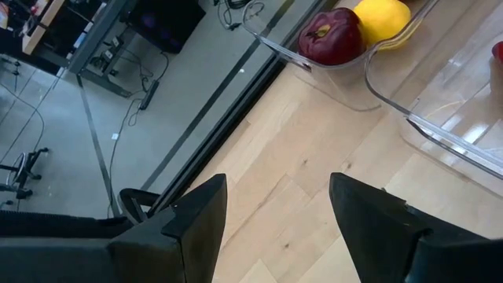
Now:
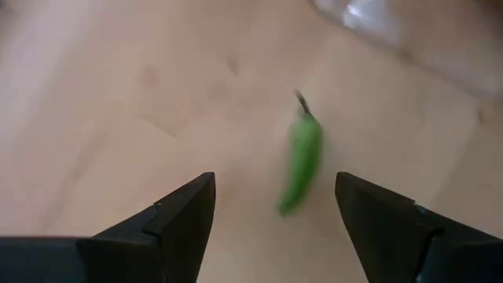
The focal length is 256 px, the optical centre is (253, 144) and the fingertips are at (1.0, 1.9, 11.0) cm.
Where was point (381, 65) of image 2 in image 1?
[443, 179]
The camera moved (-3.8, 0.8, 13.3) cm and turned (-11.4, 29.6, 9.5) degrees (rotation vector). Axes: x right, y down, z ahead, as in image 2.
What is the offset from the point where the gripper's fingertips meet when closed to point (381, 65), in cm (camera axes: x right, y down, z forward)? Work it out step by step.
Match in image 1: (443, 179)
Lens distortion: small
Corrected for the turn = (443, 179) rotated by (11.4, -29.6, -9.5) degrees = (283, 109)
Parallax in x = 283 - 381 = -98 px
Pixels from centre = 283 - 253 = 30 px
Depth = (focal length · move right - pixels from centre · move ahead) / parallax = (256 · (-3.8) - 30 · 13.3) / (-98) = (-972.8 - 399) / (-98) = -1371.8 / (-98) = 14.0 cm
Right of the camera = (x - centre x) · depth / focal length = (381 - 253) · 14.0 / 256 = 7.0 cm
Down from the camera = (y - centre y) · depth / focal length = (65 - 144) · 14.0 / 256 = -4.3 cm
Offset = (right, down, depth) - fingertips = (7.0, -4.3, 14.0) - (1.0, 1.9, 11.0) = (6.0, -6.2, 3.0) cm
Would closing now pinch that exact spot? no
